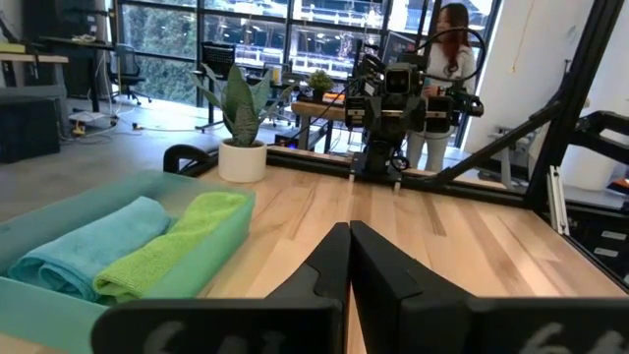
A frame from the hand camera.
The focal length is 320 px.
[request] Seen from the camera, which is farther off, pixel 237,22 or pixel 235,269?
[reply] pixel 237,22
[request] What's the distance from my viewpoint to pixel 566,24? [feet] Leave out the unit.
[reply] 11.3
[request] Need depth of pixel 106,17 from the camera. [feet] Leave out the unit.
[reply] 12.4
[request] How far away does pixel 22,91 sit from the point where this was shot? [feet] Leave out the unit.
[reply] 9.5
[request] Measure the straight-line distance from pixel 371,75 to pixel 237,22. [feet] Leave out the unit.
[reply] 12.8
